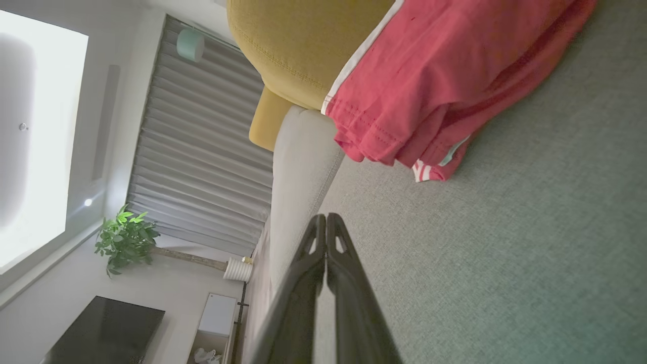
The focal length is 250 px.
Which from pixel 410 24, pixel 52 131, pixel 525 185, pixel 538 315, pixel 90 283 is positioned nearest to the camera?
pixel 538 315

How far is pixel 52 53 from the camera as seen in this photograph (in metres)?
1.902

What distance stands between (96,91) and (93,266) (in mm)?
2038

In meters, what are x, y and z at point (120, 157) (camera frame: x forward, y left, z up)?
(3.399, 2.845, 0.623)

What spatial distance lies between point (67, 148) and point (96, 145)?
60.2 cm

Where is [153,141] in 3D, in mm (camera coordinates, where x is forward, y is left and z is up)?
(3470, 2410, 852)

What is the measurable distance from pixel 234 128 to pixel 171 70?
3.470ft

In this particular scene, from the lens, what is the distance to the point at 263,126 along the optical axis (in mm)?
2806

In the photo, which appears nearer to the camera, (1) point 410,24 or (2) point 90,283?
(1) point 410,24

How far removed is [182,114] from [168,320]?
264.0 centimetres

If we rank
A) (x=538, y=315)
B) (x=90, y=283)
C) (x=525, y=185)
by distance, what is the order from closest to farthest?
1. (x=538, y=315)
2. (x=525, y=185)
3. (x=90, y=283)

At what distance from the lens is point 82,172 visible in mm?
2921

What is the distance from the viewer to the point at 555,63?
0.132 metres

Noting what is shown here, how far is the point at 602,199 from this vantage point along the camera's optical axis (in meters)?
0.105

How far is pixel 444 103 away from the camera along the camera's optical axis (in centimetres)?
13.7

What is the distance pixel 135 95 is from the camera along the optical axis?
3.173 m

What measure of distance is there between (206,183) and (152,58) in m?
1.745

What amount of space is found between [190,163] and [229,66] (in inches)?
57.53

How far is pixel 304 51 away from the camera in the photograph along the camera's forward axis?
462mm

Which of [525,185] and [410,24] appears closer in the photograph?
[525,185]

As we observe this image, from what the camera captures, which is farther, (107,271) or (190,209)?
(190,209)

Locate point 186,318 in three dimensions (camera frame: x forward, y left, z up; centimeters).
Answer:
(285.0, 159.8, -134.9)

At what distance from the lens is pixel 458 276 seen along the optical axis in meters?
0.155
